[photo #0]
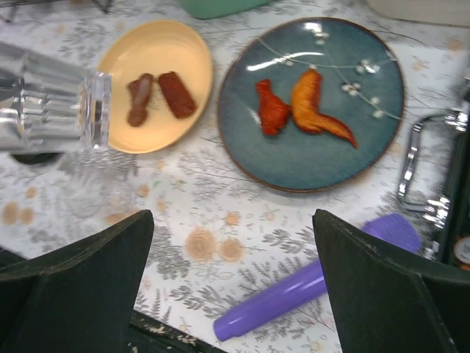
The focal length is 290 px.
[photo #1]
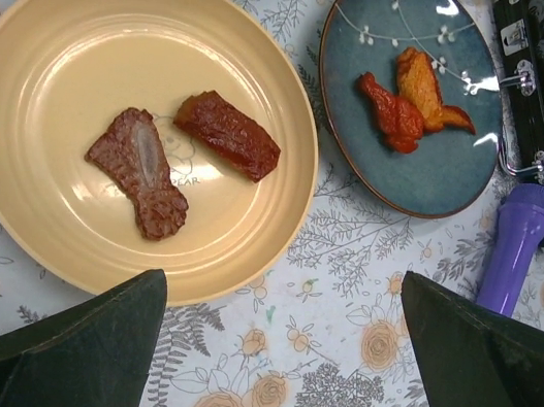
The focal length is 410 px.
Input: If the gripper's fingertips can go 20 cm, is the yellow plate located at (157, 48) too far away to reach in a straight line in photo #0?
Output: Yep.
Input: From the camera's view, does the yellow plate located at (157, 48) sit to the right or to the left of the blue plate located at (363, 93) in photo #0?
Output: left
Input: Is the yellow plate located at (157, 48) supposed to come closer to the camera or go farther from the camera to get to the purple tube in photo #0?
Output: closer
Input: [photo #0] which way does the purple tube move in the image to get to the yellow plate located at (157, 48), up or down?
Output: up
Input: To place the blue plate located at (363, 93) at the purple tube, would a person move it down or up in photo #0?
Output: down
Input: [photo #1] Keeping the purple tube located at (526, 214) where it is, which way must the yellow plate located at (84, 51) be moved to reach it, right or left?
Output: right
